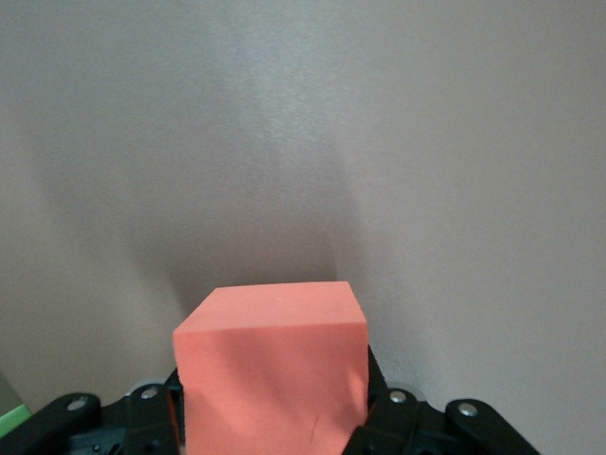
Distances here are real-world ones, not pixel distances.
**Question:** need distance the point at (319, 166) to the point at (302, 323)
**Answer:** about 89 mm

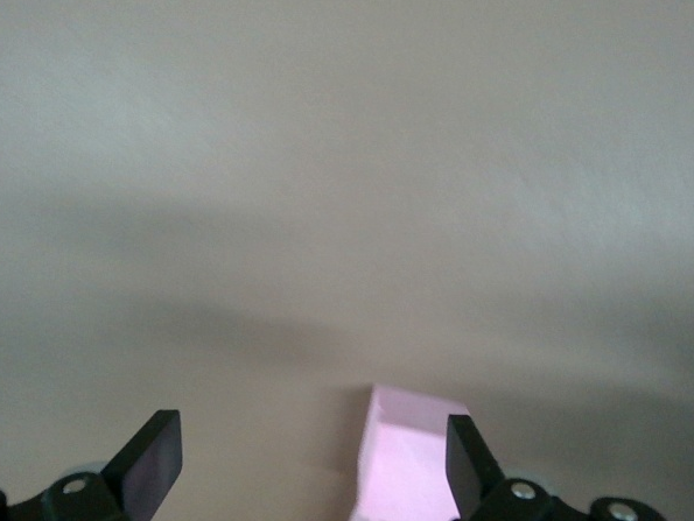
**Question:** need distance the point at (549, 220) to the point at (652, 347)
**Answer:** about 108 mm

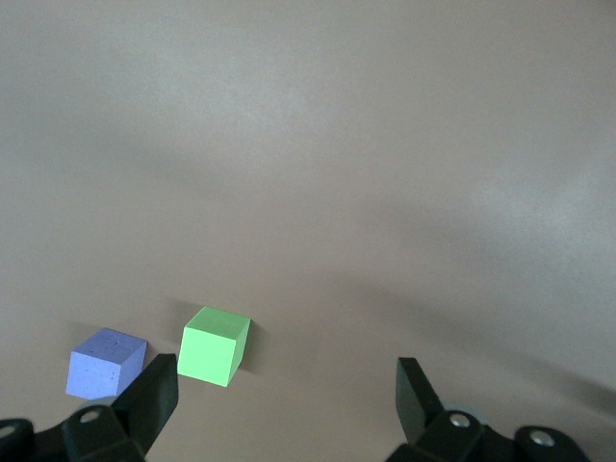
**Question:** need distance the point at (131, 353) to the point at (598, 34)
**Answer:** about 616 mm

